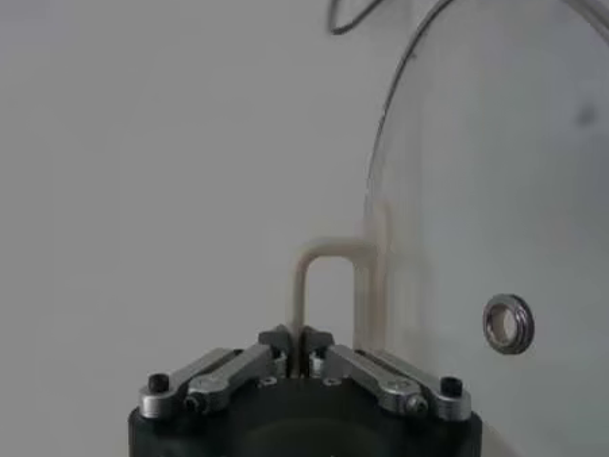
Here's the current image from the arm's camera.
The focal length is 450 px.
what's the real distance pixel (147, 212) to pixel (101, 129)
=> About 10.8 centimeters apart.
Checking: how far is pixel (26, 280) from my camera right now?
=> 48.7 centimeters, roughly.
Can you tell how far pixel (219, 239) is from the camera?
=> I'd say 51.5 centimeters.
What is the depth value of pixel (280, 149)?
=> 52.2 centimeters.
Please tell me the depth of pixel (16, 445) as seen from the camera.
=> It's 49.4 centimeters away.
Distance of pixel (26, 371) from the lens?
=> Close to 49.1 centimeters.
Can you tell how far pixel (101, 129) is from the camera?
=> Estimated at 48.8 centimeters.
